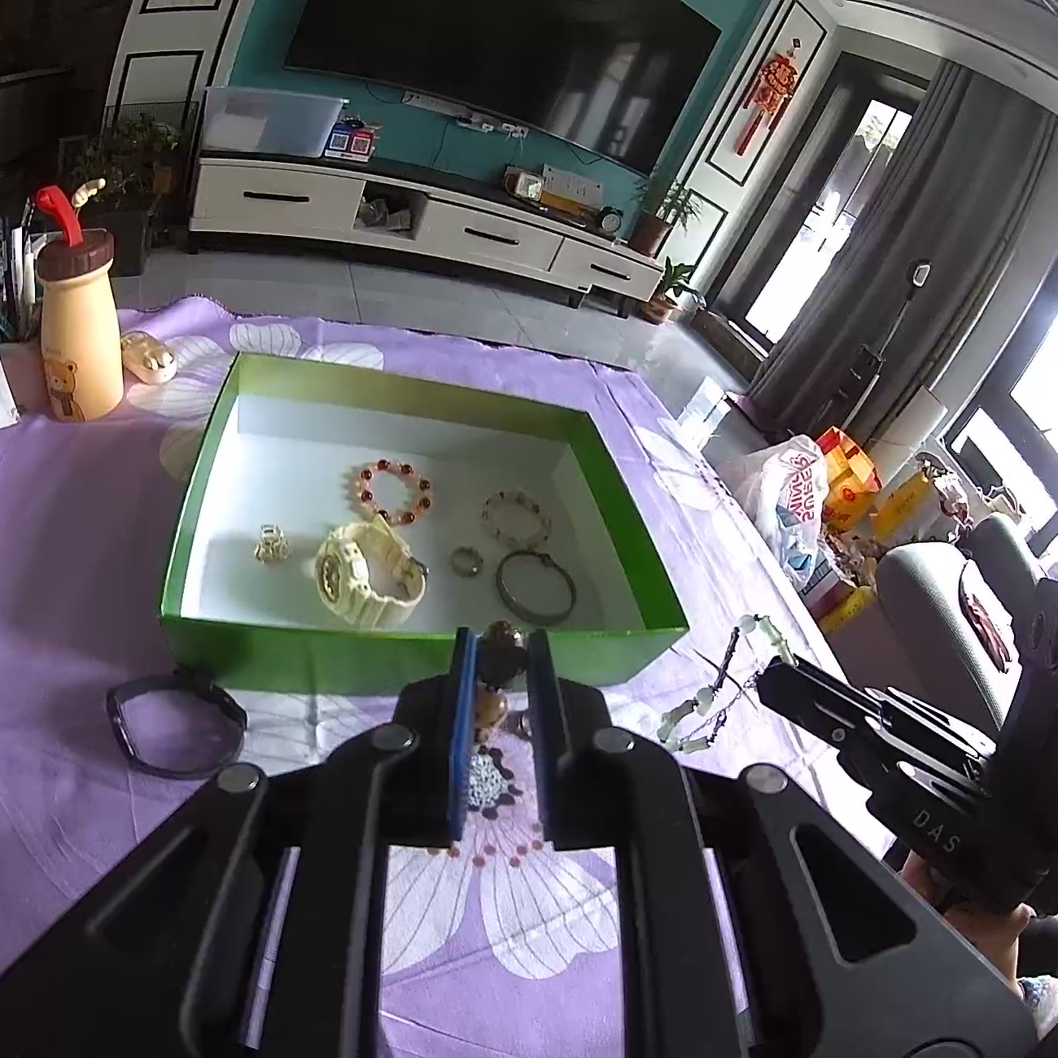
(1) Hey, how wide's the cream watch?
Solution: 6.5 cm
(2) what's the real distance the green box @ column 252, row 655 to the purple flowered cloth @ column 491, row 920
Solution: 17.6 cm
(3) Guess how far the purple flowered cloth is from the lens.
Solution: 19.0 cm
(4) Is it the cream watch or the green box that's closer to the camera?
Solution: The green box
